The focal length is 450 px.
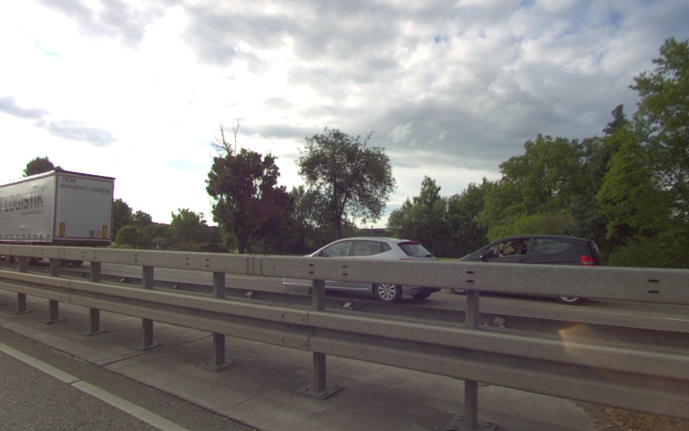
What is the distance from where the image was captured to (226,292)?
432 inches

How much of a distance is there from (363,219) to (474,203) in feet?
204

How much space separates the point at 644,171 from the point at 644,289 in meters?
15.6

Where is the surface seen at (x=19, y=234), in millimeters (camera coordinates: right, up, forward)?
(-15048, -834, 19858)

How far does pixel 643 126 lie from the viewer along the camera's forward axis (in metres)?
15.4

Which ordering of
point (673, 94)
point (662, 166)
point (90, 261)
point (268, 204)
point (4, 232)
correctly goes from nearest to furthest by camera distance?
1. point (90, 261)
2. point (673, 94)
3. point (662, 166)
4. point (4, 232)
5. point (268, 204)

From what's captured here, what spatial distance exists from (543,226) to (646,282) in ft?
107

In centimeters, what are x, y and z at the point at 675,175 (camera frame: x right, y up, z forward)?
(1151, 134, 1698)

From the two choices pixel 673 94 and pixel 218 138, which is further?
pixel 218 138

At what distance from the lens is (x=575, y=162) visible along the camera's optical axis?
45.0 metres

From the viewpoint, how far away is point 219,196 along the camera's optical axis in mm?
26303

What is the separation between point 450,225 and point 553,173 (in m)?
34.8

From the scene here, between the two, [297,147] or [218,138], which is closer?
[297,147]

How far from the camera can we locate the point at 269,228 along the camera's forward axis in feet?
85.6

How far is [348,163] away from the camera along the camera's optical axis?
2196 centimetres

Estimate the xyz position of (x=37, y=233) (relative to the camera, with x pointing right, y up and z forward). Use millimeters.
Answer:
(-13383, -771, 18712)

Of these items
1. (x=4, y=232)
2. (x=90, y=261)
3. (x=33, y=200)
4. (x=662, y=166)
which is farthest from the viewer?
(x=4, y=232)

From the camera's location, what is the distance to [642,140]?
15289 mm

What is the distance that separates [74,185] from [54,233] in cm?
219

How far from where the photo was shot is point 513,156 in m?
51.9

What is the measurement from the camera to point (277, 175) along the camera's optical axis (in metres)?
26.6

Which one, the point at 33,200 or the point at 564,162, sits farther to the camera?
the point at 564,162

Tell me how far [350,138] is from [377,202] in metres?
3.37
